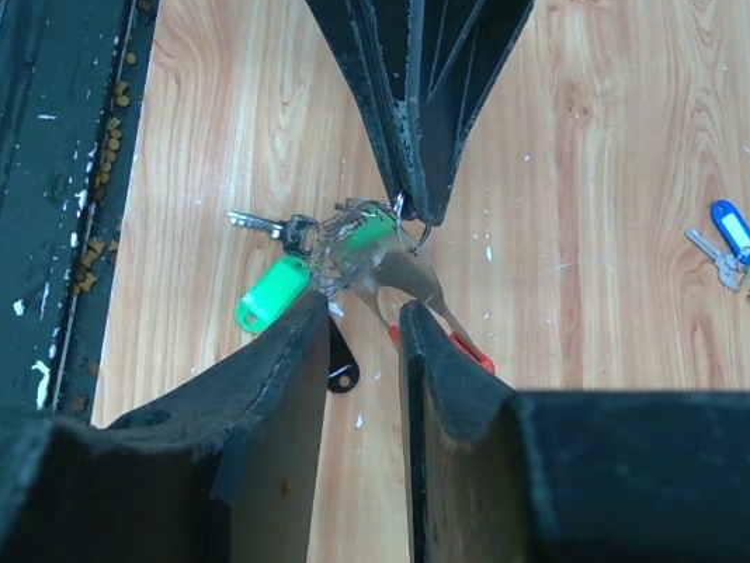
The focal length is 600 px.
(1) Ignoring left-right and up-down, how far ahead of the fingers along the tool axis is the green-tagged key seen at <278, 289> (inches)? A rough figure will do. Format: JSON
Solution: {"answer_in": 4}
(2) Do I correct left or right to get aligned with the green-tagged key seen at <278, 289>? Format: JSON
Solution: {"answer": "left"}
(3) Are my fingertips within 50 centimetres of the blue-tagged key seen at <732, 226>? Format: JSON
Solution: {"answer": true}
